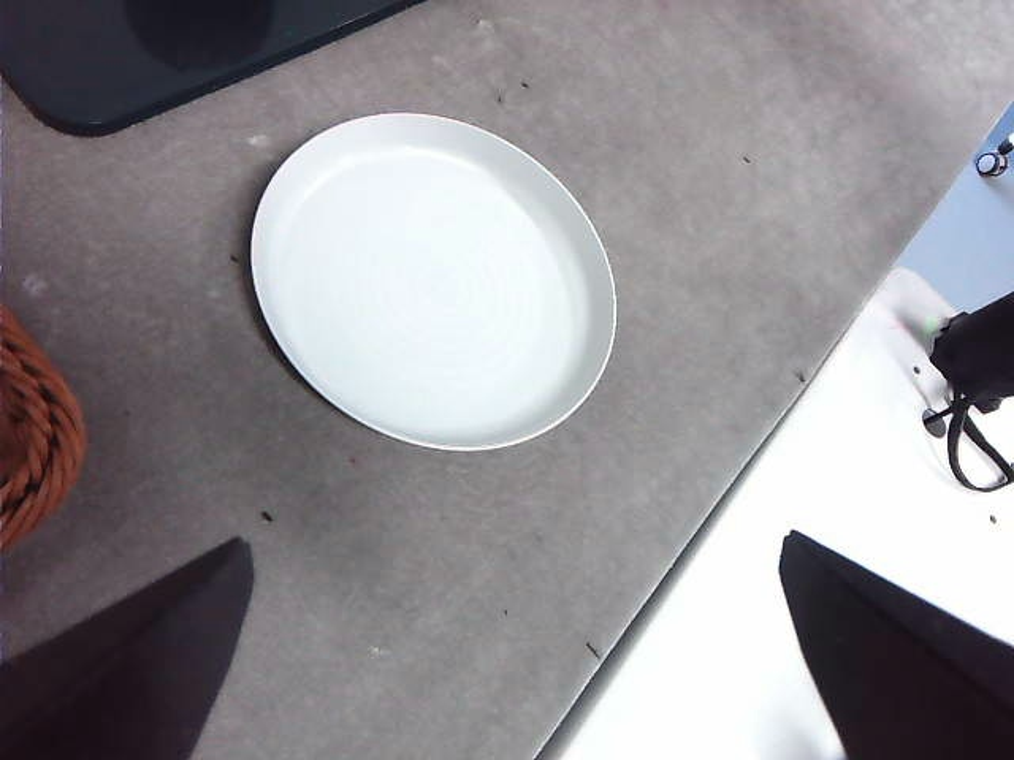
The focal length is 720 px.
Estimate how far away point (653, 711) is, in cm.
33.9
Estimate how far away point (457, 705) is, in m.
0.308
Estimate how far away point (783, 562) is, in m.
0.121
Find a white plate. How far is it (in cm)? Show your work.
Location: (431, 277)
Edges: (298, 148), (568, 417)
Span in pixels = √((568 − 298)² + (417 − 148)²) = 381 px
Real span ≈ 18.9 cm
Depth = focal length × real span / span in pixels = 720 × 18.9 / 381 = 35.7 cm
